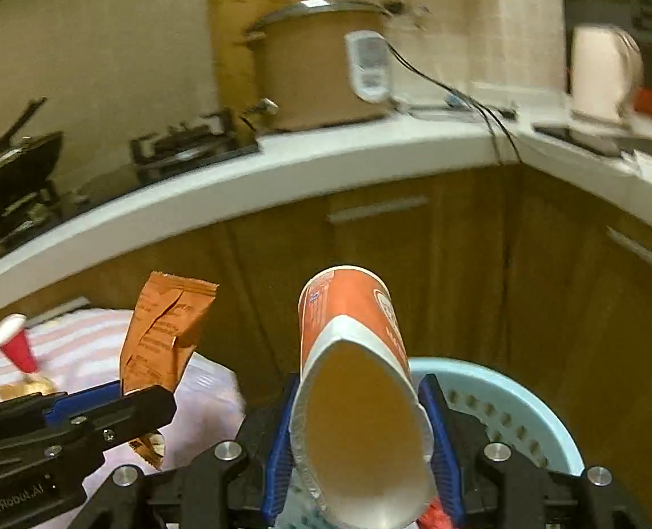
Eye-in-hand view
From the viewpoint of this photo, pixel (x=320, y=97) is 540 mm away.
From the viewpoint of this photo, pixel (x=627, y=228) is 313 mm away.
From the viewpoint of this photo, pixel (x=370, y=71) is 519 mm away.
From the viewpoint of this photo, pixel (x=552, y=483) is 56 mm away.
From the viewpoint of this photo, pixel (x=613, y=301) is 359 mm away.
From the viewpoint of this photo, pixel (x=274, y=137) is 571 mm away.
